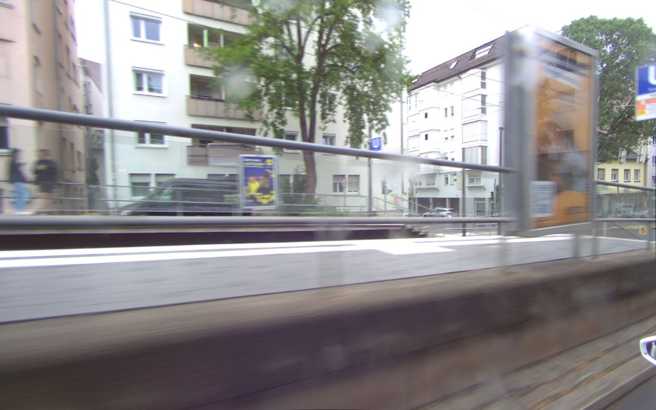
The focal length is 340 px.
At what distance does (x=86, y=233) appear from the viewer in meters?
8.77

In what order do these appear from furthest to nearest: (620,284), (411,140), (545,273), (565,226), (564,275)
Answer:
(411,140) > (620,284) > (565,226) > (564,275) > (545,273)

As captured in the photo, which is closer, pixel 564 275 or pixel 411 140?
pixel 564 275

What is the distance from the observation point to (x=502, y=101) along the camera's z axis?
307 centimetres

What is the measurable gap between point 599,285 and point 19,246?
11319 millimetres

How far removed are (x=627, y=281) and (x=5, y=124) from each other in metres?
5.53

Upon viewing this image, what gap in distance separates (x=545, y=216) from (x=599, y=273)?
997 millimetres

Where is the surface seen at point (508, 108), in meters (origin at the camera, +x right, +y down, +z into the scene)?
(1.63, -0.88, 3.09)

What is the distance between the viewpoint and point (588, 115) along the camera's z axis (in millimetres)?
3668

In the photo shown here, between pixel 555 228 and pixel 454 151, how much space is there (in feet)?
134

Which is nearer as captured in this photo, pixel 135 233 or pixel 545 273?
pixel 545 273

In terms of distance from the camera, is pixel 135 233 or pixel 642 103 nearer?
pixel 642 103

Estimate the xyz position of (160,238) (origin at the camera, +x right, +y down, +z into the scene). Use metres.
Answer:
(-4.87, 0.85, 9.62)

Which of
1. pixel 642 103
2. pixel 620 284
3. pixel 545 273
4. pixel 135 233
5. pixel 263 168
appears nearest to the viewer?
pixel 545 273

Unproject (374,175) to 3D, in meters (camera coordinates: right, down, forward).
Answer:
(3.42, -2.36, 25.81)

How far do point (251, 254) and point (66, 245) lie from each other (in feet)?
26.3

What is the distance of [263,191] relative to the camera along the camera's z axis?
488 inches

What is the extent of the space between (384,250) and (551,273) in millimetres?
1561

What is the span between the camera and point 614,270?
3.73m

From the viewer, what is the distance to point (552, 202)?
11.0 feet

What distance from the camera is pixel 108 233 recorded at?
902 centimetres

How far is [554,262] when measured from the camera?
133 inches

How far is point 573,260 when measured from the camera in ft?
11.6
